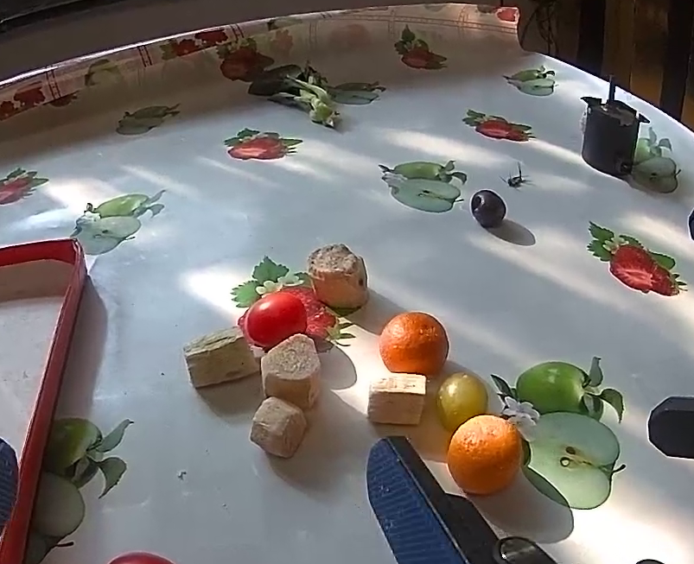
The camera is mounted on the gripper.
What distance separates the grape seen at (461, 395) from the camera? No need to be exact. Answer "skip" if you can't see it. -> The depth is 25 cm.
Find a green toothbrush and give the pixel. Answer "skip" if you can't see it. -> skip
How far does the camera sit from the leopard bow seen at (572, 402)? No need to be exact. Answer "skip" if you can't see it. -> skip
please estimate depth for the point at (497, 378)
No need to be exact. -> Depth: 28 cm.
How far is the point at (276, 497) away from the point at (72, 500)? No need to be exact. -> Roughly 10 cm in a straight line.
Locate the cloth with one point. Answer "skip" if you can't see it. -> (305, 200)
